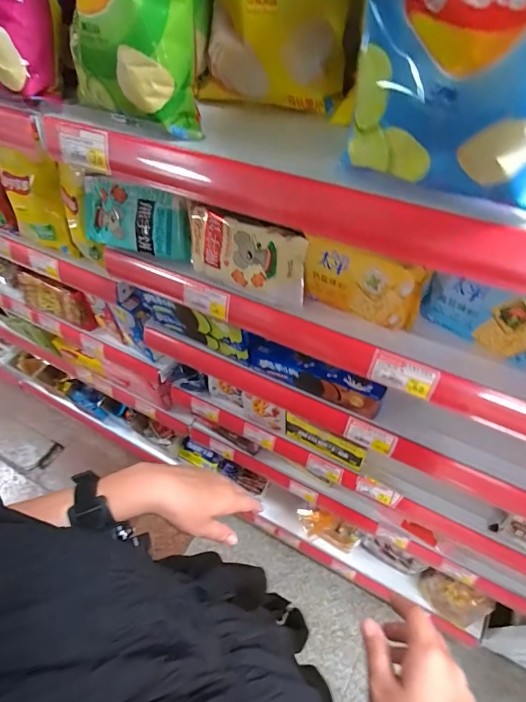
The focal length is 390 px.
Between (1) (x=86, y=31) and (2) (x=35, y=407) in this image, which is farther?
(2) (x=35, y=407)

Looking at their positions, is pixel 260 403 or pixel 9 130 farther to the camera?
pixel 260 403

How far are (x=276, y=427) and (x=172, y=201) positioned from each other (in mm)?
451

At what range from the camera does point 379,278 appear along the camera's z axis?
1.365ft

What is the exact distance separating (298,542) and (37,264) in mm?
962

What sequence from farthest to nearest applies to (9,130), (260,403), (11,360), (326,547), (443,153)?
(11,360) → (326,547) → (260,403) → (9,130) → (443,153)

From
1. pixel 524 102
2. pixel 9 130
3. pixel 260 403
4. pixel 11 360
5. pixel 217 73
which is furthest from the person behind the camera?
pixel 11 360

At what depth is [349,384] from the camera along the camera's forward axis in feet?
1.83

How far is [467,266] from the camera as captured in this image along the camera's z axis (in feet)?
1.02

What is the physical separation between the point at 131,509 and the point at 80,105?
42.3cm

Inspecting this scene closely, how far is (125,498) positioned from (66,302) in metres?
0.67

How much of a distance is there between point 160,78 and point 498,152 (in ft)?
0.97

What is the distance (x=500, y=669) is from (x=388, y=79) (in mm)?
1341

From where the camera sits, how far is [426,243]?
1.012ft

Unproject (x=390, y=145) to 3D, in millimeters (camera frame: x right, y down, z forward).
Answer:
(87, -138, 276)

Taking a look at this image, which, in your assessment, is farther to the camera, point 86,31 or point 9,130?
point 9,130

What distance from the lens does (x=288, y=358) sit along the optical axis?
0.60 m

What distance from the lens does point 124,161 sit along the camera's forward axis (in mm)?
440

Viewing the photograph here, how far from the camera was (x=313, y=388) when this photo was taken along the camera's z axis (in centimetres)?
59.9

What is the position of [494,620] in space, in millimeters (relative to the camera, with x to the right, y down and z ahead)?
(576, 674, 897)

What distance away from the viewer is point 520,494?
0.52 meters

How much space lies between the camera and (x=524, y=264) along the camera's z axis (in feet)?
0.96

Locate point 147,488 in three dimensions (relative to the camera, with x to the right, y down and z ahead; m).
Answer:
(-0.113, 0.137, 0.376)
